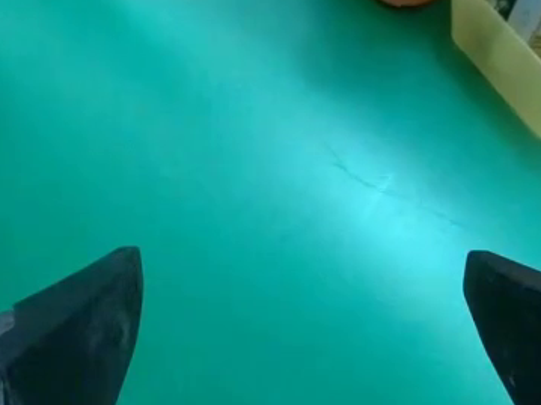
- For this image, determine the depth of point [433, 304].
- Around 11.4 in.
- For this image, determine the depth of point [270, 125].
- Around 13.3 in.
- For this image, determine the depth of point [50, 396].
- Around 2.6 in.
- For this image, determine the depth of point [9, 325].
- Around 2.7 in.
- For this image, determine the depth of point [487, 184].
- Around 11.8 in.
- For this image, determine the depth of point [351, 368].
- Around 11.3 in.
- How much distance separates the camera from point [165, 365]?
- Around 12.2 in.
- distance from point [270, 125] to point [50, 396]?
- Around 11.2 in.
